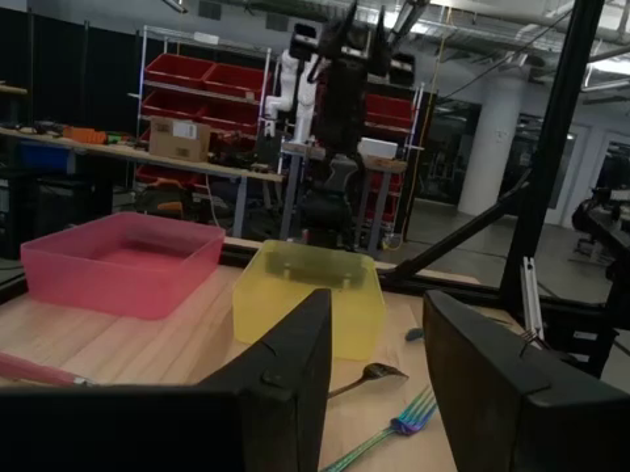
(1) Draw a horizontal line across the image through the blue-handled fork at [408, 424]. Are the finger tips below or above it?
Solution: The finger tips appear above the blue-handled fork at [408, 424] in the image.
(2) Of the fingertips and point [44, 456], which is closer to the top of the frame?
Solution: The fingertips are nearer the top of the frame than point [44, 456].
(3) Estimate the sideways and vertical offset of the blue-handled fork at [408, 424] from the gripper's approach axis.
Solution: Move 2 in to the right and 10 in down.
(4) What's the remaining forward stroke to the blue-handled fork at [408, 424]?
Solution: Still 9 in.
